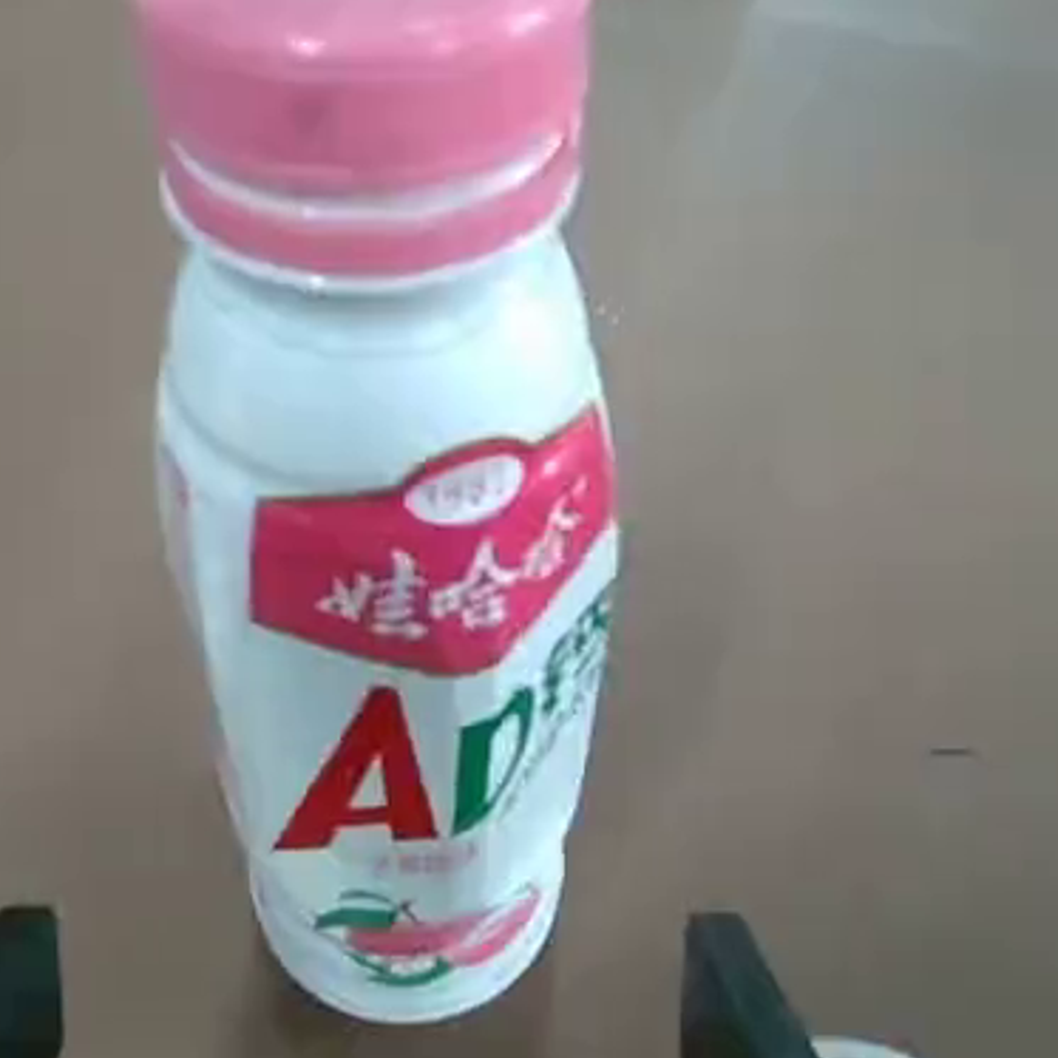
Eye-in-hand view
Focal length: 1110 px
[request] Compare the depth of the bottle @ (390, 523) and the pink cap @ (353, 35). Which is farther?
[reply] the bottle
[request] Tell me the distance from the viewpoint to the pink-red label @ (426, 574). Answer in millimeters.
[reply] around 120 mm
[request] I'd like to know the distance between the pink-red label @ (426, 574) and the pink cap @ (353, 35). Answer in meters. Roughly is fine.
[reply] around 0.05 m
